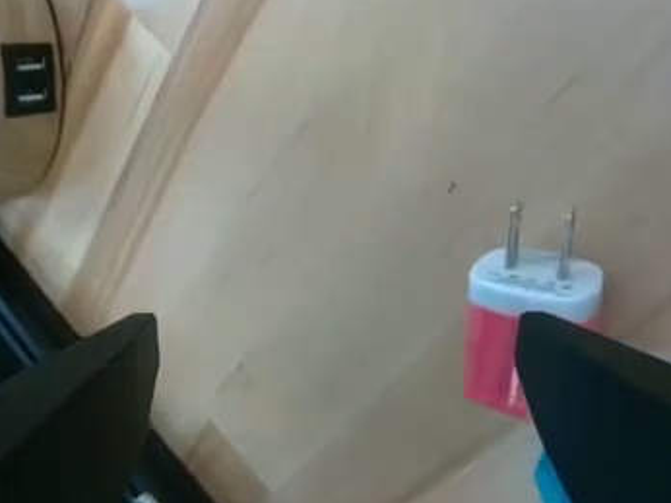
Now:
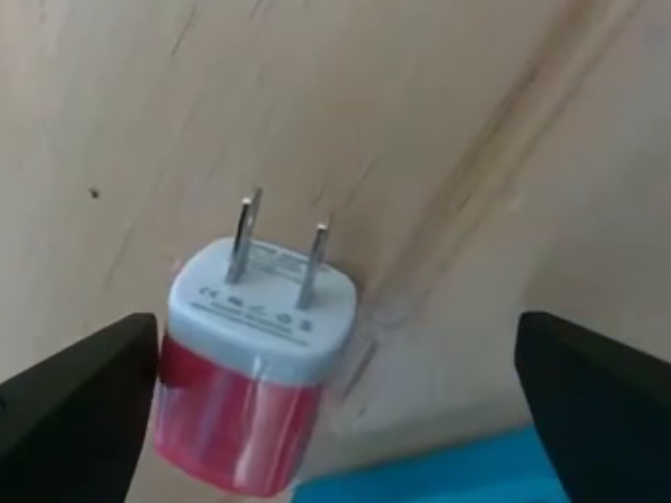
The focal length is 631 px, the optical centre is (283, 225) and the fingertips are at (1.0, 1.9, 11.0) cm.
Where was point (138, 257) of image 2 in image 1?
[469, 238]
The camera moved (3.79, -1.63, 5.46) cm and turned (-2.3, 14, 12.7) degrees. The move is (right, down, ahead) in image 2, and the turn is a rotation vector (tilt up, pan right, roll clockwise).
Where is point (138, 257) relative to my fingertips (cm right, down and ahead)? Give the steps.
In image 1: (469, 238)
Lens distortion: small
With the camera's turn undone = (469, 238) rotated by (2.3, -14, -12.7) degrees = (307, 190)
Shift in x = 307 - 138 = 169 px
Pixels from centre = 307 - 283 = 24 px
Depth = (focal length * move right - pixels from centre * move ahead) / shift = (631 * 3.79 - 24 * 5.46) / 169 = (2391.49 - 131.04) / 169 = 2260.45 / 169 = 13.4 cm
Right of the camera = (x - centre x) * depth / focal length = (138 - 283) * 13.4 / 631 = -3.1 cm
Down from the camera = (y - centre y) * depth / focal length = (257 - 225) * 13.4 / 631 = 0.7 cm
Offset = (right, down, depth) - fingertips = (-3.1, 0.7, 13.4) - (1.0, 1.9, 11.0) = (-4.1, -1.2, 2.4) cm
Between the fingers? no
